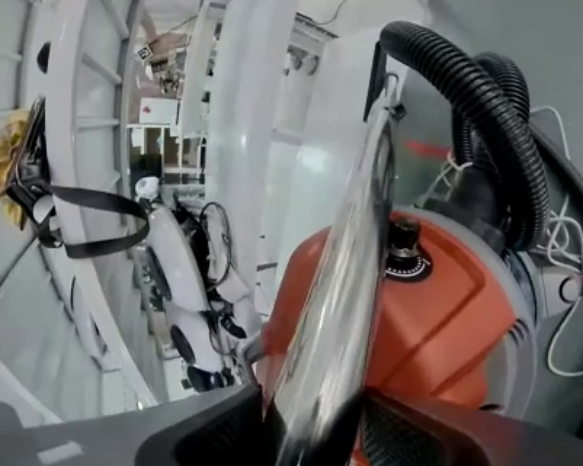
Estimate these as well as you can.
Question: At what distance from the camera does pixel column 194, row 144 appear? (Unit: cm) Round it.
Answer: In camera coordinates, pixel column 194, row 144 has a depth of 474 centimeters.

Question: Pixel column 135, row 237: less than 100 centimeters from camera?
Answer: Yes

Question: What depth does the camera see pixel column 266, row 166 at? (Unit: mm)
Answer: From the viewpoint of this photo, pixel column 266, row 166 is 492 millimeters away.

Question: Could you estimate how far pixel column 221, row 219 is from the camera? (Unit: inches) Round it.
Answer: Pixel column 221, row 219 lies at roughly 24 inches from the camera.

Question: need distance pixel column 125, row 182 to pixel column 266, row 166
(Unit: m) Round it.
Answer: The actual distance between pixel column 125, row 182 and pixel column 266, row 166 is close to 0.75 meters.

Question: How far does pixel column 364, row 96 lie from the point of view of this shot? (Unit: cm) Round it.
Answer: Pixel column 364, row 96 lies at roughly 74 centimeters from the camera.

